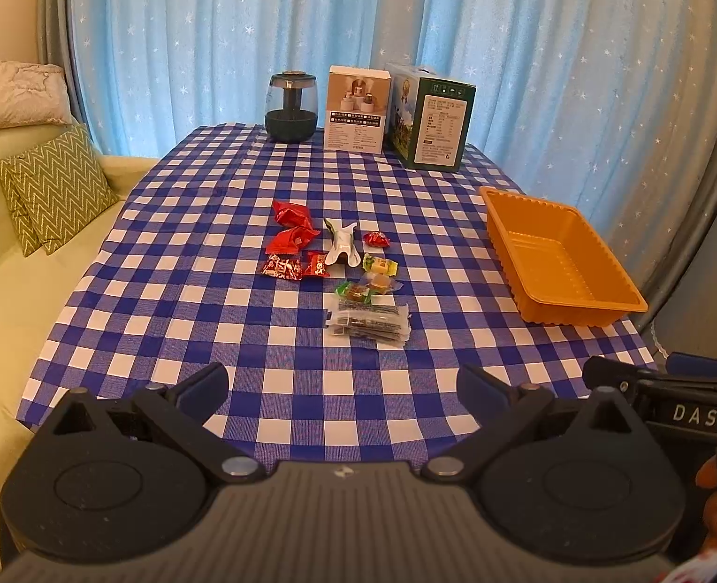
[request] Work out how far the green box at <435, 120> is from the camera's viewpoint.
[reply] About 650 millimetres.
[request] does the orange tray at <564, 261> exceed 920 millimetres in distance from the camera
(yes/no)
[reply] no
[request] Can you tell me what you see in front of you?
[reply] I see a table with a checked cloth holding small wrapped items, an orange tray, two boxes and a dark container with a clear upper part, with light blue curtains behind and a cream sofa to the left.
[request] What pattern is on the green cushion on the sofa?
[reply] It has a zigzag chevron pattern.
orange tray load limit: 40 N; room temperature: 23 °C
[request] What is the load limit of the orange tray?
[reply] The orange tray's load limit is 40 N.
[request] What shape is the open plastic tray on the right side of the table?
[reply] It is rectangular.
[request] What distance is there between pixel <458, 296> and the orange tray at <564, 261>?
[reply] Just about 262 millimetres.
